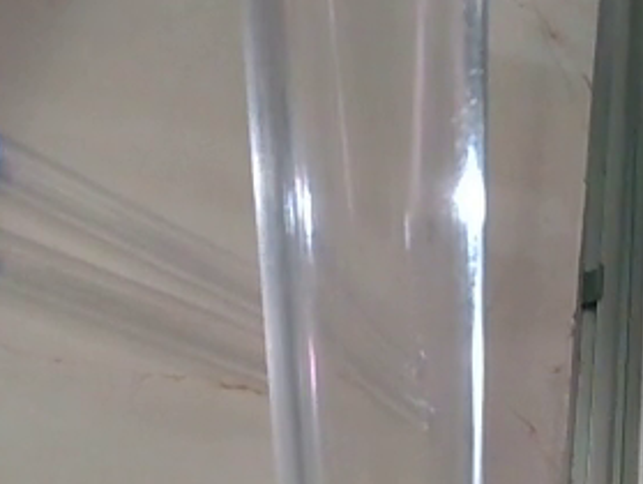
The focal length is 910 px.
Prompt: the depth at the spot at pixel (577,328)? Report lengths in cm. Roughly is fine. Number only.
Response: 34

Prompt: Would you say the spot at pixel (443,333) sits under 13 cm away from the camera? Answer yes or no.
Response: No

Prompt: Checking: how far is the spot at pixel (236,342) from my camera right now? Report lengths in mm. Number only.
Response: 283

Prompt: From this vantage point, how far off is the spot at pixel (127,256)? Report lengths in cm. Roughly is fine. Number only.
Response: 28

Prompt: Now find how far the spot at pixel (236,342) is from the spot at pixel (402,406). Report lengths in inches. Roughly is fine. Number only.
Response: 2

